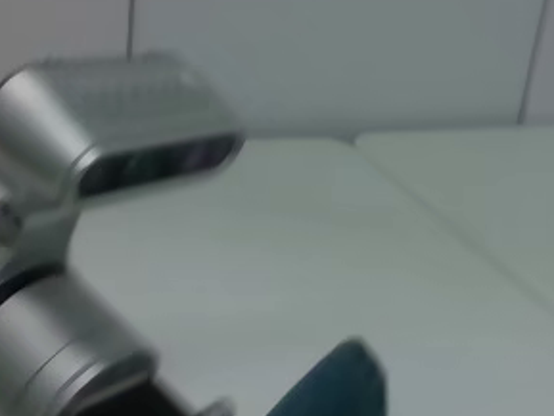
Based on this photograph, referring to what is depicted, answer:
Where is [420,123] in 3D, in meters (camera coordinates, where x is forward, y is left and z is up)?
(1.040, -0.130, 0.076)

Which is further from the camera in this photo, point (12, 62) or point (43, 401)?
point (12, 62)

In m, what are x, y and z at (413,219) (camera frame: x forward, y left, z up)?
(0.867, -0.102, -0.009)

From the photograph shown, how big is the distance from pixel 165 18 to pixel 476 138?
30.6 cm

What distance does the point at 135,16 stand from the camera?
2.974ft

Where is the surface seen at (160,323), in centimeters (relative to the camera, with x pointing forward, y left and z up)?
(68.7, 6.9, -6.8)

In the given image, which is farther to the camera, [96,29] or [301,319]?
[96,29]

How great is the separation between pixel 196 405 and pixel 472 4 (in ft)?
1.736

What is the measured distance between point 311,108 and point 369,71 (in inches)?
2.34

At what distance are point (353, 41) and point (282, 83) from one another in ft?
0.231

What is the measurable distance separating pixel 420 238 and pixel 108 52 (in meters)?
0.285

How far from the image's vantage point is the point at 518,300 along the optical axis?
765 mm

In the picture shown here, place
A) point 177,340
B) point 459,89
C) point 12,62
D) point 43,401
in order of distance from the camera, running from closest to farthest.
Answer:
point 43,401 → point 177,340 → point 12,62 → point 459,89

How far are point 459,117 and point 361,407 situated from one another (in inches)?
21.40

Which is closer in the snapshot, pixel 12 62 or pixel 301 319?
pixel 301 319

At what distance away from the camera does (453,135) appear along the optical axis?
1.043 metres

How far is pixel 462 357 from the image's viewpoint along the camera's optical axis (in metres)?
0.689

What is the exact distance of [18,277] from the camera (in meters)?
0.418

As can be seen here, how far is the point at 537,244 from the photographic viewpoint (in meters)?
0.849

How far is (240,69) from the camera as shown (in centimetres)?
95.7

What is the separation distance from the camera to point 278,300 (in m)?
0.728

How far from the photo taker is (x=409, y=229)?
84.8cm

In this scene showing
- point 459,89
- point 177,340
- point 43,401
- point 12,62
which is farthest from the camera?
point 459,89
